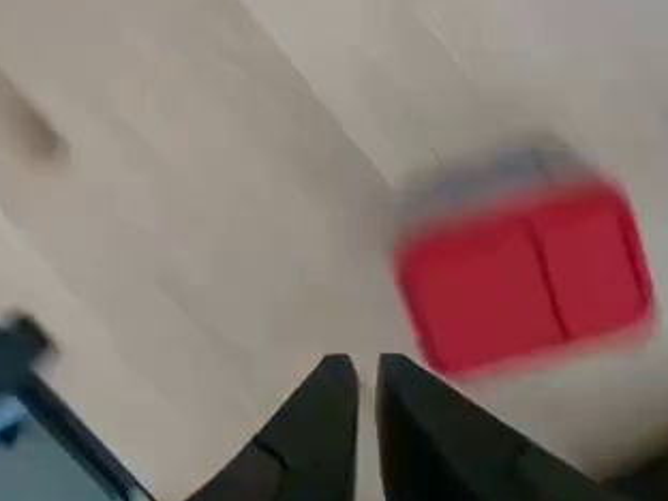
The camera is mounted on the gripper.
> I'm about to grab the red lid. How wide is it?
1: 1.7 cm
2: 1.1 cm
3: 2.6 cm
4: 4.2 cm
4
> What is the longest measurement of the red lid?
1: 3.9 cm
2: 2.5 cm
3: 6.2 cm
4: 1.5 cm
3
